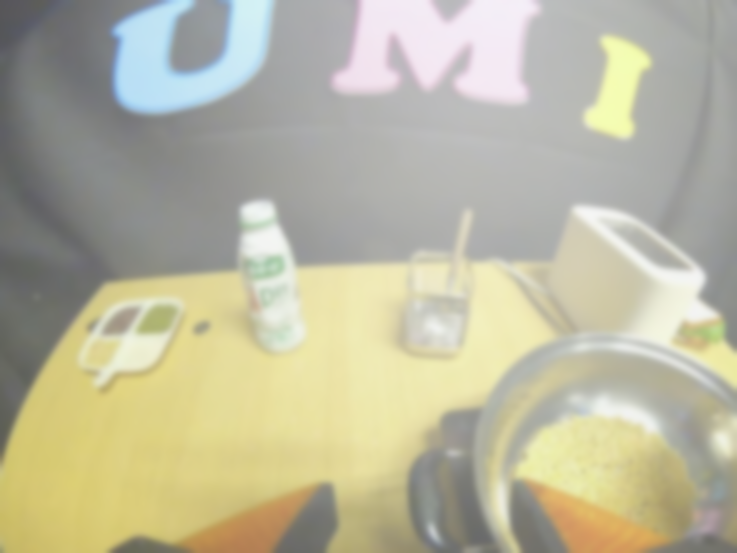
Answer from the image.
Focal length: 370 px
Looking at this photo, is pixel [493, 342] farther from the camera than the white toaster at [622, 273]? Yes
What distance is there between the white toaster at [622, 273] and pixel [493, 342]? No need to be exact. Approximately 20 cm
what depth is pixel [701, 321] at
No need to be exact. Approximately 36 cm
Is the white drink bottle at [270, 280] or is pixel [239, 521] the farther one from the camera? The white drink bottle at [270, 280]
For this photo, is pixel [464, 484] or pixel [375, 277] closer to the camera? Pixel [464, 484]
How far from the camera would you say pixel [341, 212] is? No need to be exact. Approximately 66 cm
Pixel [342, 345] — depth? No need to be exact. Approximately 46 cm
